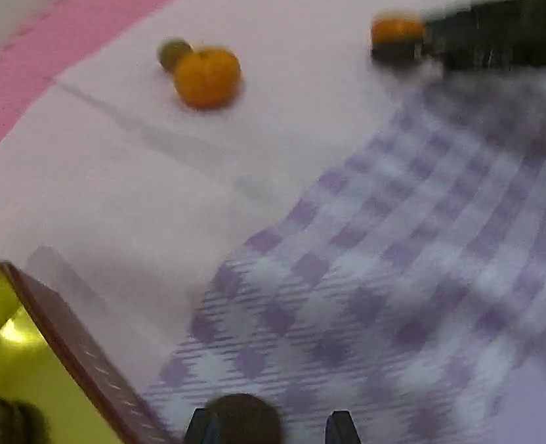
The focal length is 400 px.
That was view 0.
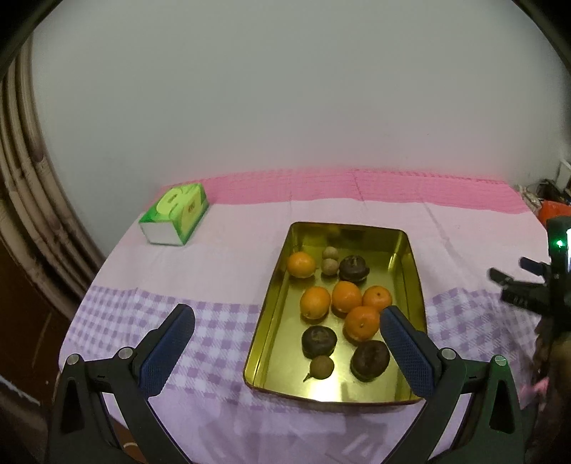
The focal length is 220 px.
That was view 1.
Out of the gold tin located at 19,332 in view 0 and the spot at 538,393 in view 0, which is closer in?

The spot at 538,393 in view 0

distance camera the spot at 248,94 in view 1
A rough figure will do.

0.43 metres

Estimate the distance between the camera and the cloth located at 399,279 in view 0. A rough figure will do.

0.15 metres

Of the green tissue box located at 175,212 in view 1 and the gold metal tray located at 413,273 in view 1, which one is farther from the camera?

The green tissue box

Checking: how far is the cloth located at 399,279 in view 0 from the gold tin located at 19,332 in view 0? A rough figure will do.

0.19 metres

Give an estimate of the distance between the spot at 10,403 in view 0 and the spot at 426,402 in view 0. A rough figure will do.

0.20 metres

